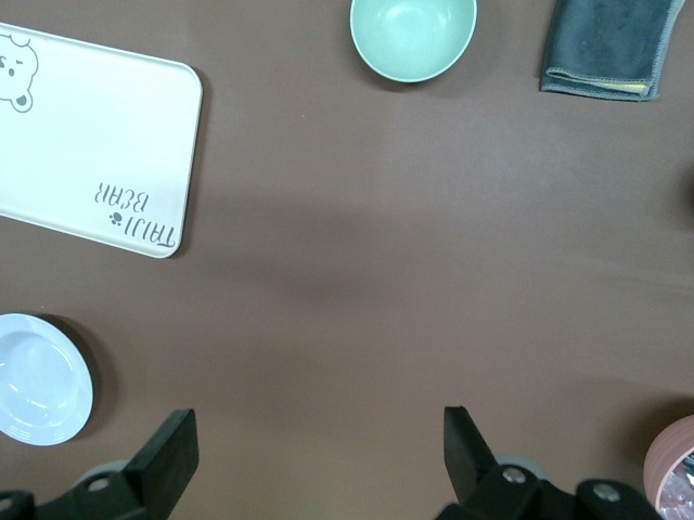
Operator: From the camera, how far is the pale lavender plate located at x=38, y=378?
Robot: 66.4 centimeters
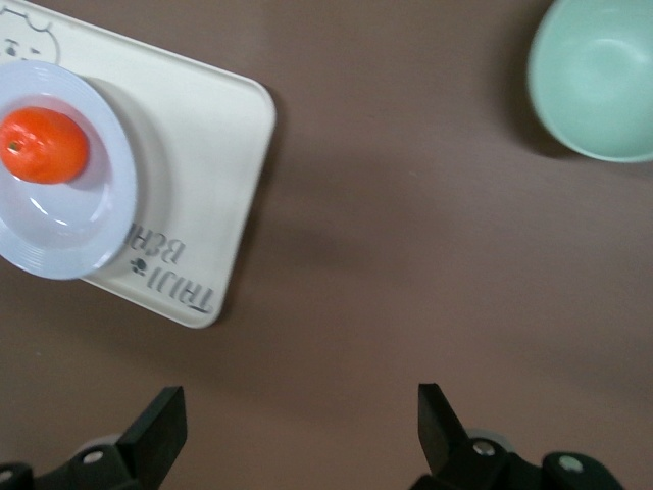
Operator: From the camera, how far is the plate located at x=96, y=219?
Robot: 43.9 centimeters
